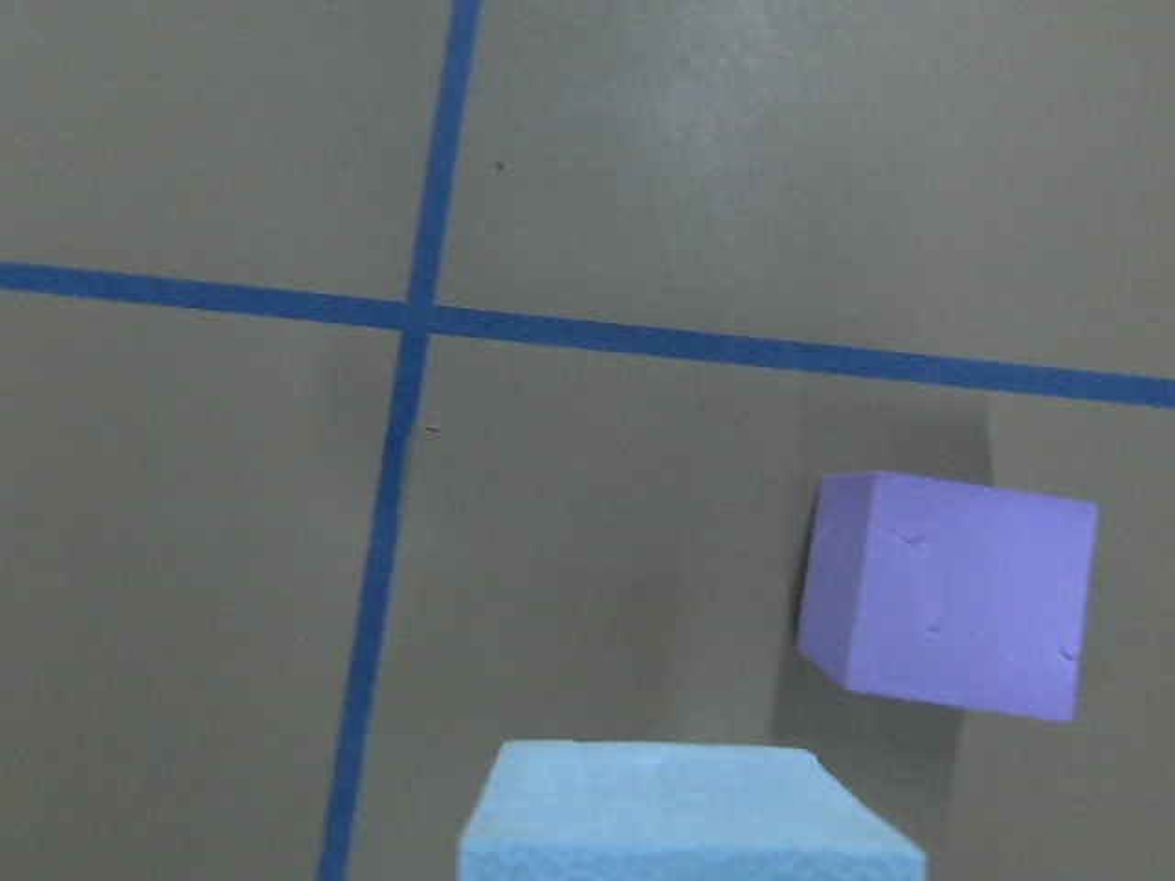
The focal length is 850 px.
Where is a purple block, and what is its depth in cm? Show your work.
Pixel: (944, 591)
Endpoints: (809, 572), (1083, 613)
Size in the image = sqrt((1083 - 809)^2 + (613 - 572)^2) = 277 px
Real size ≈ 7.5 cm
Depth = focal length * real size / size in the image = 850 * 7.5 / 277 = 23.0 cm
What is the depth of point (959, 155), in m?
0.289
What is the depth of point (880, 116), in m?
0.291
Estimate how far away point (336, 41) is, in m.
0.295
